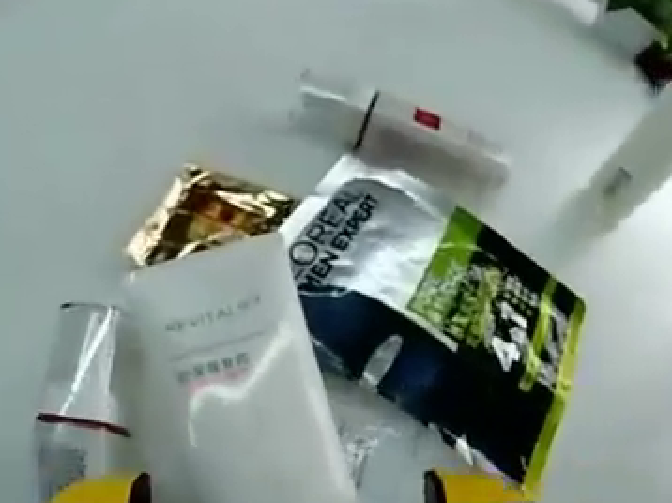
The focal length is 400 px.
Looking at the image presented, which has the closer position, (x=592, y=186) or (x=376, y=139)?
(x=376, y=139)

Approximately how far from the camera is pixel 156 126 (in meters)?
0.196

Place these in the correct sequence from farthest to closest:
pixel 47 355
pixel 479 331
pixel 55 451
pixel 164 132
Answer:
pixel 164 132 > pixel 479 331 > pixel 47 355 > pixel 55 451

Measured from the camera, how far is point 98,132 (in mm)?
187

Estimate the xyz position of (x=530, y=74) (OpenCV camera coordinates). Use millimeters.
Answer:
(212, -193, 360)

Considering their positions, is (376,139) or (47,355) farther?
(376,139)

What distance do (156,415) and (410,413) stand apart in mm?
92

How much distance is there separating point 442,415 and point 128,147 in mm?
197

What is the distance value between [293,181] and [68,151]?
0.125 meters

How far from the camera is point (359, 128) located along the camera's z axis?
0.204 m

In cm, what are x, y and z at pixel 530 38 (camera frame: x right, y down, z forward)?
(27.6, -29.9, 44.5)

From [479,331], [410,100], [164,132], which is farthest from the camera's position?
[410,100]

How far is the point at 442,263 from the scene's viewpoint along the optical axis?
18.3cm

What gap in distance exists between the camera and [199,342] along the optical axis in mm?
114

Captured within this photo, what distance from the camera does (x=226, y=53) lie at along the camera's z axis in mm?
249

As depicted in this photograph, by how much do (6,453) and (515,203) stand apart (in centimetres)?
28.7

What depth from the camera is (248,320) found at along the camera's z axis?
12.0cm

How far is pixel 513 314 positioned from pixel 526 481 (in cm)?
7.8

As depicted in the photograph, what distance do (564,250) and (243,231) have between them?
0.189 m

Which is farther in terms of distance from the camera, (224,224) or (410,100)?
(410,100)

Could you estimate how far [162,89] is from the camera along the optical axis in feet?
0.707

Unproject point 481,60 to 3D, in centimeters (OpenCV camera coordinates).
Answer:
(14.5, -18.6, 33.7)

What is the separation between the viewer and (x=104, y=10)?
0.898 ft
